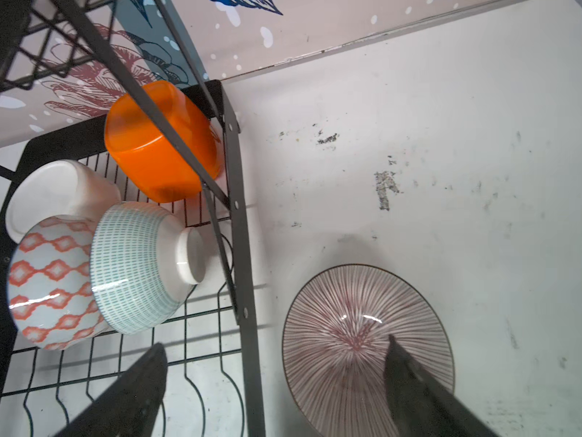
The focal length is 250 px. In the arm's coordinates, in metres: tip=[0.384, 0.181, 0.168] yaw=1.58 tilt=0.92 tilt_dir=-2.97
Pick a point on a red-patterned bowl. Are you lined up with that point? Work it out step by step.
Red-patterned bowl: at (356, 304)
Where the gripper would land if it went straight down: (305, 345)
Error right in the image: about 0.045 m
Error up in the image: about 0.029 m
Image right, in the arm's axes = (cos(yaw), sin(yaw)) = (cos(1.58), sin(1.58)) = (-0.009, 1.000)
Image up, in the arm's axes = (-sin(yaw), cos(yaw)) = (-1.000, -0.009)
Move = error right * image right + error up * image up = 0.045 * (-0.009, 1.000) + 0.029 * (-1.000, -0.009) = (-0.029, 0.045) m
Target = tip + move = (0.384, 0.181) + (-0.029, 0.045) = (0.355, 0.226) m
Length of the move = sqrt((-0.029)^2 + 0.045^2) = 0.054 m
Lined up (within 0.02 m)? 0.054 >= 0.02, so no
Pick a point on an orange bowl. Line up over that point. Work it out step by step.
Orange bowl: at (140, 149)
Where the gripper would land if it went straight down: (305, 345)
Error right in the image: about -0.142 m
Error up in the image: about 0.159 m
Image right, in the arm's axes = (cos(yaw), sin(yaw)) = (cos(1.58), sin(1.58)) = (-0.009, 1.000)
Image up, in the arm's axes = (-sin(yaw), cos(yaw)) = (-1.000, -0.009)
Move = error right * image right + error up * image up = -0.142 * (-0.009, 1.000) + 0.159 * (-1.000, -0.009) = (-0.158, -0.143) m
Target = tip + move = (0.384, 0.181) + (-0.158, -0.143) = (0.226, 0.038) m
Length of the move = sqrt((-0.158)^2 + (-0.143)^2) = 0.213 m
Already lined up (within 0.02 m)? 0.213 >= 0.02, so no
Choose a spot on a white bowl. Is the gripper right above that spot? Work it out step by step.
White bowl: at (63, 188)
Where the gripper would land if it went straight down: (305, 345)
Error right in the image: about -0.256 m
Error up in the image: about 0.147 m
Image right, in the arm's axes = (cos(yaw), sin(yaw)) = (cos(1.58), sin(1.58)) = (-0.009, 1.000)
Image up, in the arm's axes = (-sin(yaw), cos(yaw)) = (-1.000, -0.009)
Move = error right * image right + error up * image up = -0.256 * (-0.009, 1.000) + 0.147 * (-1.000, -0.009) = (-0.145, -0.257) m
Target = tip + move = (0.384, 0.181) + (-0.145, -0.257) = (0.239, -0.076) m
Length of the move = sqrt((-0.145)^2 + (-0.257)^2) = 0.295 m
Lined up (within 0.02 m)? 0.295 >= 0.02, so no
